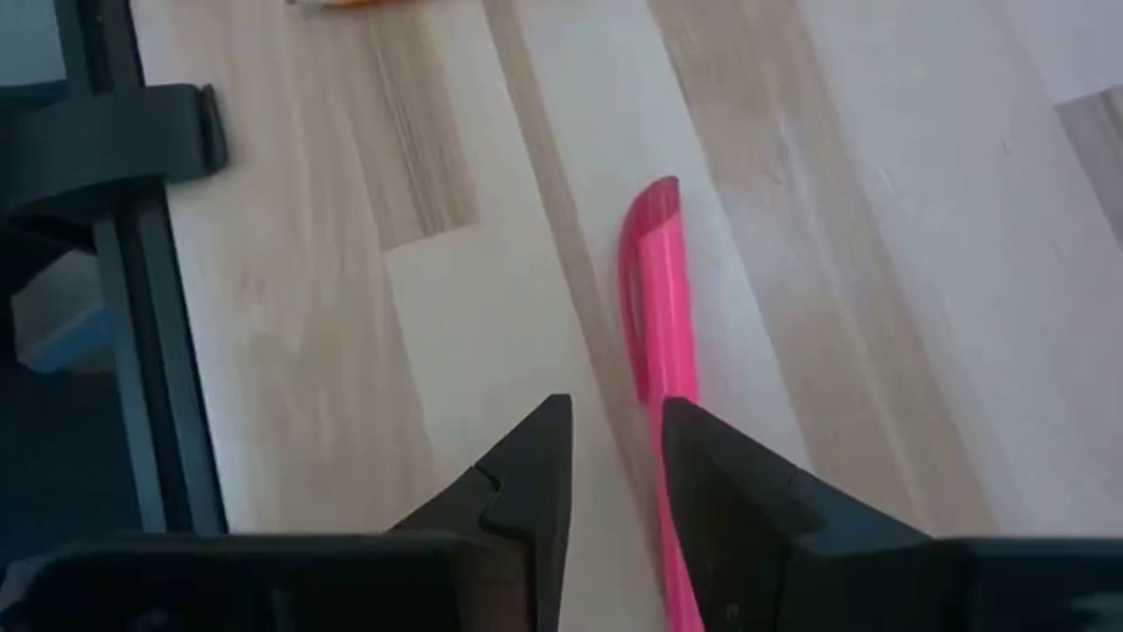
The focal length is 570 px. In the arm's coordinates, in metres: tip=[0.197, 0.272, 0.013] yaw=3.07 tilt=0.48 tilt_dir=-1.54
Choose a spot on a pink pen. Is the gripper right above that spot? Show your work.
Pink pen: at (653, 243)
Spot straight below the gripper: (613, 410)
Gap right in the picture ≈ 0.010 m
Gap up in the picture ≈ 0.041 m
Picture right, in the arm's axes = (cos(yaw), sin(yaw)) = (cos(3.07), sin(3.07)) = (-0.997, 0.072)
Picture up, in the arm's axes = (-sin(yaw), cos(yaw)) = (-0.072, -0.997)
Move = gap right × picture right + gap up × picture up = 0.010 × (-0.997, 0.072) + 0.041 × (-0.072, -0.997) = (-0.013, -0.040) m
New position = tip + move = (0.197, 0.272) + (-0.013, -0.040) = (0.184, 0.232) m
Distance to move = √((-0.013)² + (-0.040)²) = 0.042 m
Lined up (within 0.02 m)? 0.042 ≥ 0.02, so no
